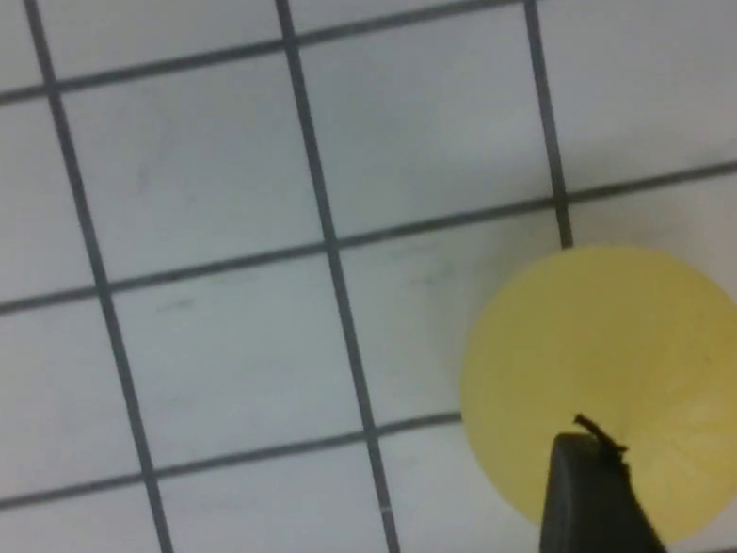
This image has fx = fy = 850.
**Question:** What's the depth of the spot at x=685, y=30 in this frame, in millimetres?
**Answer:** About 171 millimetres.

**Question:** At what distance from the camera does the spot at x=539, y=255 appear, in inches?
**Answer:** About 7.0 inches.

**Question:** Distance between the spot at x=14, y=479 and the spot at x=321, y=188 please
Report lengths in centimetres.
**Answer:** About 9.1 centimetres.

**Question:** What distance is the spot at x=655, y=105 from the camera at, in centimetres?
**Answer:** About 17.3 centimetres.

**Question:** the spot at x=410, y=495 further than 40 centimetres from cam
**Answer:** No.

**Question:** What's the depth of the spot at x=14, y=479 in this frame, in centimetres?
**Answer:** About 18.3 centimetres.

